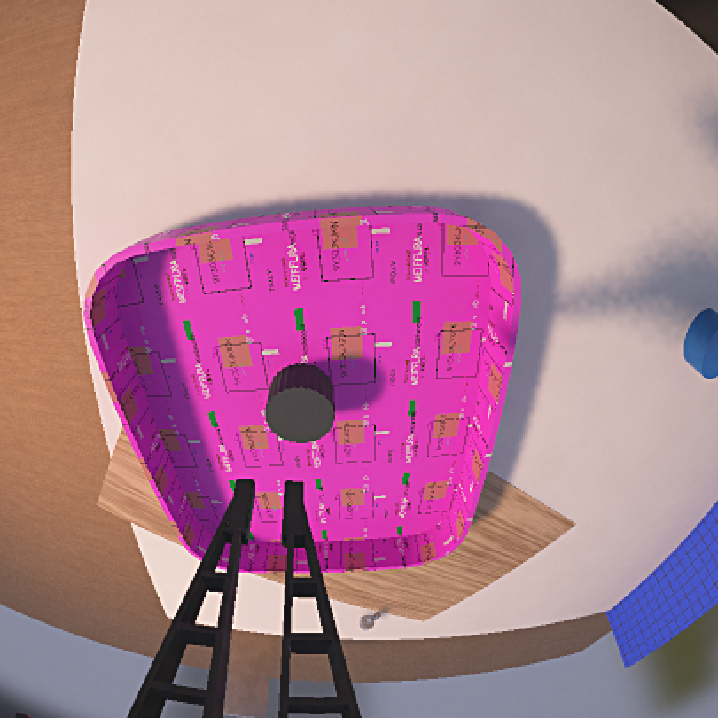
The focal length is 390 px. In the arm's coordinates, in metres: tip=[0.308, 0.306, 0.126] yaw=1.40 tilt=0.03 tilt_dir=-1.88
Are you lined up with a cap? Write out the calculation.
Cap: pixel (300, 403)
Going straight down, the gripper lands at: (290, 348)
Gap right in the picture ≈ 0.008 m
Gap up in the picture ≈ -0.020 m
Picture right, in the arm's axes = (cos(yaw), sin(yaw)) = (cos(1.40), sin(1.40)) = (0.170, 0.985)
Picture up, in the arm's axes = (-sin(yaw), cos(yaw)) = (-0.985, 0.170)
Move = gap right * picture right + gap up * picture up = 0.008 * (0.170, 0.985) + (-0.020) * (-0.985, 0.170) = (0.021, 0.004) m
Goal = tip + move = (0.308, 0.306) + (0.021, 0.004) = (0.329, 0.310) m
Distance to move = sqrt(0.021^2 + 0.004^2) = 0.021 m
Lined up (within 0.02 m)? 0.021 >= 0.02, so no
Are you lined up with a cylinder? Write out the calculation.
Cylinder: pixel (710, 343)
Going straight down, the gripper lands at: (290, 348)
Gap right in the picture ≈ 0.310 m
Gap up in the picture ≈ 0.045 m
Picture right, in the arm's axes = (cos(yaw), sin(yaw)) = (cos(1.40), sin(1.40)) = (0.170, 0.985)
Picture up, in the arm's axes = (-sin(yaw), cos(yaw)) = (-0.985, 0.170)
Move = gap right * picture right + gap up * picture up = 0.310 * (0.170, 0.985) + 0.045 * (-0.985, 0.170) = (0.008, 0.313) m
Goal = tip + move = (0.308, 0.306) + (0.008, 0.313) = (0.316, 0.619) m
Distance to move = sqrt(0.008^2 + 0.313^2) = 0.313 m
Lined up (within 0.02 m)? 0.313 >= 0.02, so no
